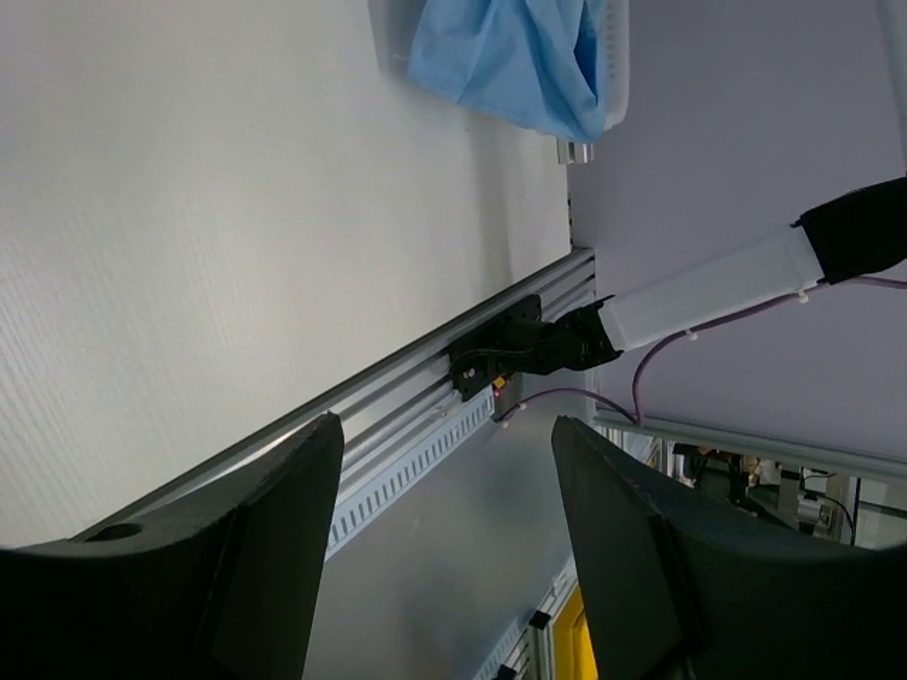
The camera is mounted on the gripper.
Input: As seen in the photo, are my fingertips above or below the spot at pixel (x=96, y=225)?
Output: below
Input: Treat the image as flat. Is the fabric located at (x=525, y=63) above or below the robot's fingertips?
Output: above
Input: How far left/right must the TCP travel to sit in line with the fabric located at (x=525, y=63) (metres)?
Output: right: 0.056 m
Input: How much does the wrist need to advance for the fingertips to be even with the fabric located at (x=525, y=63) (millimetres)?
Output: roughly 381 mm
